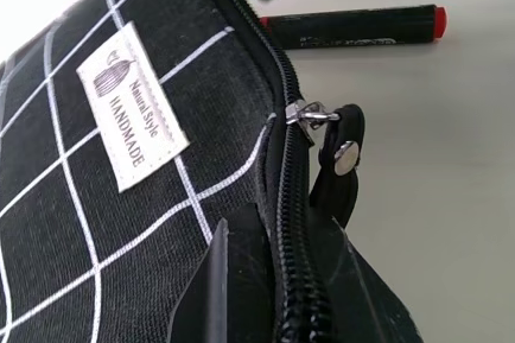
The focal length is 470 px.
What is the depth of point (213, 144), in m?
0.121
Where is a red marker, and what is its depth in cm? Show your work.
Location: (353, 26)
Opposite edges: (353, 11), (355, 46)
Span in pixels = √((355 − 353)² + (46 − 11)²) = 35 px
True span ≈ 1.8 cm
Depth = focal length × true span / span in pixels = 470 × 1.8 / 35 = 24.2 cm
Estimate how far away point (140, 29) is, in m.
0.161
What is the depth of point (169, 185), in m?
0.126
